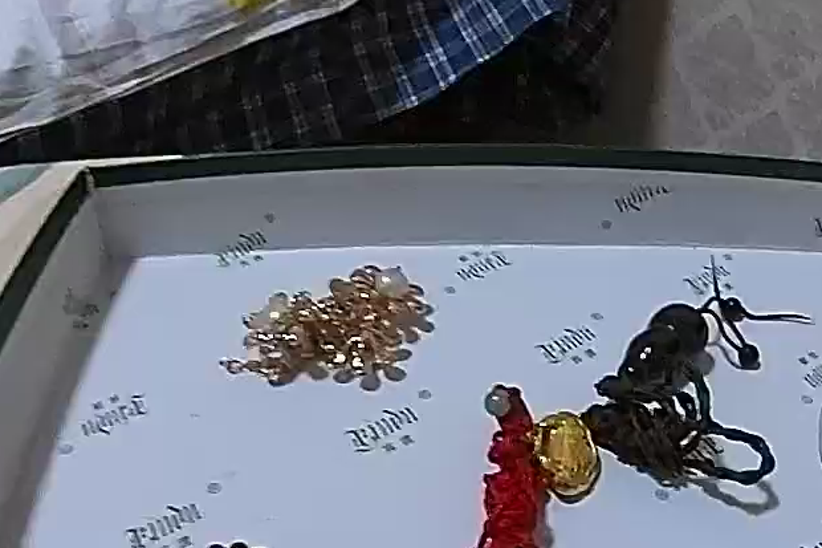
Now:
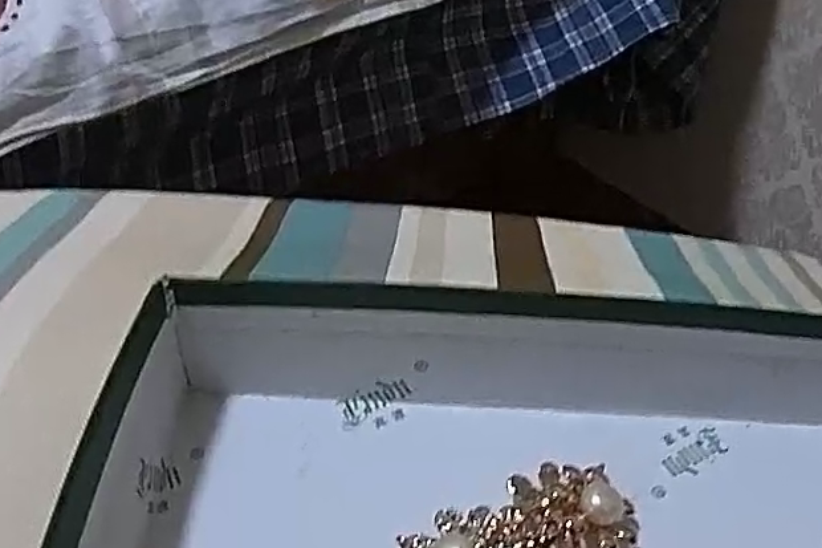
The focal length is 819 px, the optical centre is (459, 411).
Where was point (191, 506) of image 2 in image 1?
[103, 325]
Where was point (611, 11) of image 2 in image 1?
[501, 6]
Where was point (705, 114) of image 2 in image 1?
[616, 104]
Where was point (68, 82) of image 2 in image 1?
[25, 94]
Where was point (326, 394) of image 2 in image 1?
[206, 250]
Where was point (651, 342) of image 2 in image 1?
[439, 178]
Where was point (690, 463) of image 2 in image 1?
[478, 272]
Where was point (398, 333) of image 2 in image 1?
[250, 190]
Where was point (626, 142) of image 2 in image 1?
[547, 139]
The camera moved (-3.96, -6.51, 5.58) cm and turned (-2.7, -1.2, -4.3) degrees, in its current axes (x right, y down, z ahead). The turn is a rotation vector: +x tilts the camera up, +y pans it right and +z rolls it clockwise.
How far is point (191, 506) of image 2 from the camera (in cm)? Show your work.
In image 1: (103, 325)
Lens distortion: too large to triangulate
Estimated depth ≈ 17.0 cm
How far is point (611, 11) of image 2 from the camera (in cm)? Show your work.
In image 1: (501, 6)
Lens distortion: too large to triangulate
Estimated depth ≈ 56.3 cm
